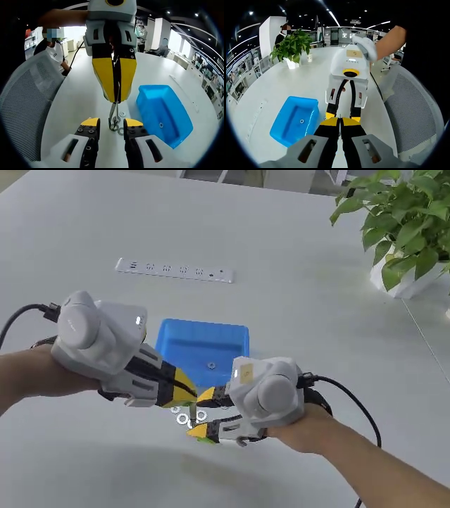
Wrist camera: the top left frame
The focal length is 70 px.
camera range to the washers seen at column 122, row 114 = 171 mm
the point at column 138, row 30 depth (from camera) = 1387 mm
the point at column 153, row 29 range from camera = 2866 mm
depth reading for the point at column 161, row 83 = 288 mm
Euclidean the washers seen at column 122, row 114–the point at column 144, row 122 = 57 mm
the point at column 160, row 31 to the point at column 153, row 29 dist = 551 mm
d_depth(the point at column 160, row 31, the point at column 144, row 122) = 2363 mm
